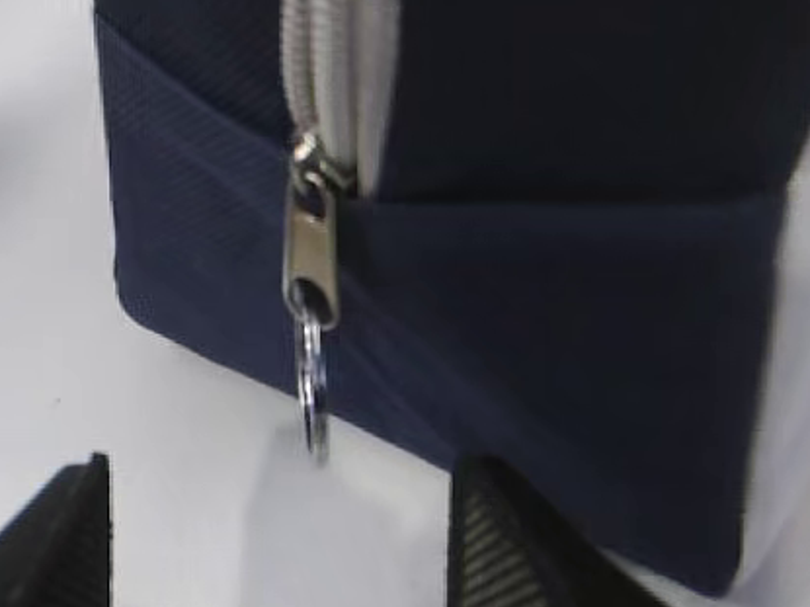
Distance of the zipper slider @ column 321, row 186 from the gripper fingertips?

44 mm

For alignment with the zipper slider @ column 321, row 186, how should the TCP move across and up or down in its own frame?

right: 7 mm and up: 37 mm

